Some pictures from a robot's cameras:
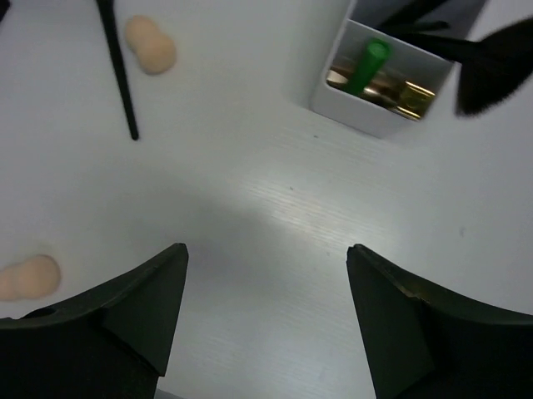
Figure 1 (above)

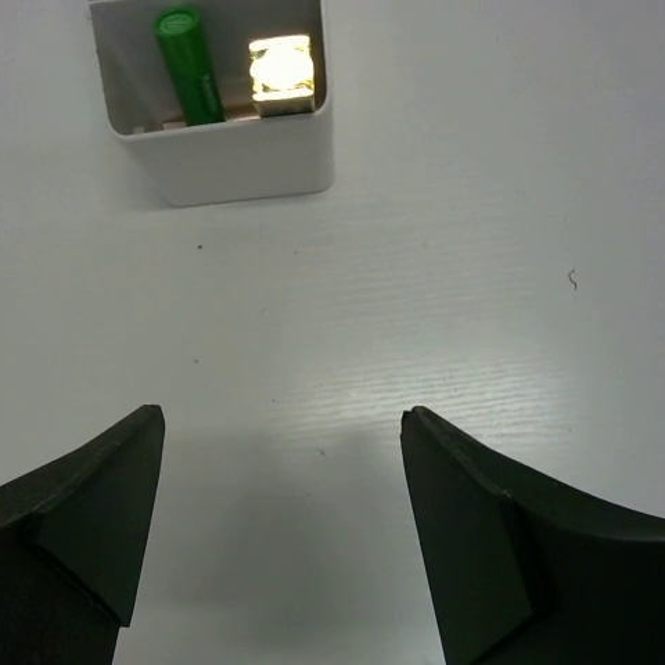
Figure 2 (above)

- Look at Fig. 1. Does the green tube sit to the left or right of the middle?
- right
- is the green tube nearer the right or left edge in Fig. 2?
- left
